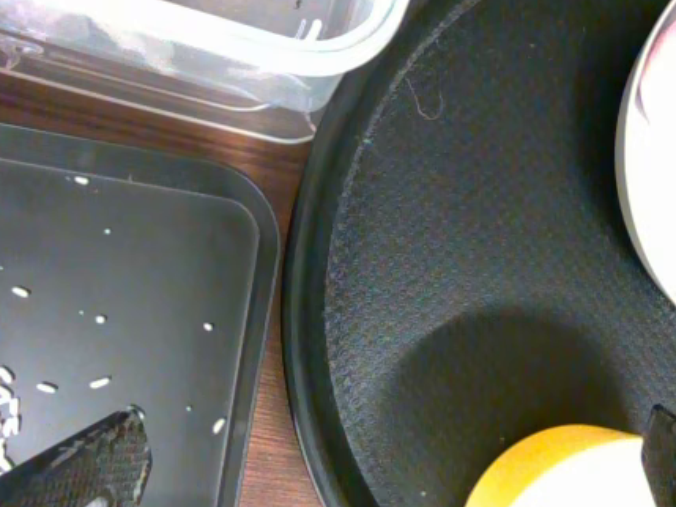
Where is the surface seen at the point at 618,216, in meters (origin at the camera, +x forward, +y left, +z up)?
(0.211, -0.123, 0.016)

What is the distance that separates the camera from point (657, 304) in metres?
0.214

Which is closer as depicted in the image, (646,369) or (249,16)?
(249,16)

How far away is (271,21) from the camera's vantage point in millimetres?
193

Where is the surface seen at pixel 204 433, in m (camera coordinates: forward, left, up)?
(0.205, 0.051, -0.070)

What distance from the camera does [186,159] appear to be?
199 mm

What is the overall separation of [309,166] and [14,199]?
0.106 m

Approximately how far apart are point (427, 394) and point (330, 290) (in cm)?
6.0

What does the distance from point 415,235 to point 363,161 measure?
0.036 metres

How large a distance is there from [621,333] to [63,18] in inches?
9.80

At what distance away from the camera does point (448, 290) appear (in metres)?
0.208

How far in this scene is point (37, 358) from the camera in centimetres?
20.0

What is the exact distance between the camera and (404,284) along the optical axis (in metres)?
0.207

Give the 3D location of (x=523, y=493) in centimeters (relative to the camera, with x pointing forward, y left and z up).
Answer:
(17.8, -6.7, -8.7)

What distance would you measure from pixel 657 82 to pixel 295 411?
190 millimetres

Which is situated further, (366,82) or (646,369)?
(646,369)

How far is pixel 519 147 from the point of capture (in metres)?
0.207

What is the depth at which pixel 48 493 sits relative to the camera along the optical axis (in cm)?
7.4

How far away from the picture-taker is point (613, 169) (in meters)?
0.209
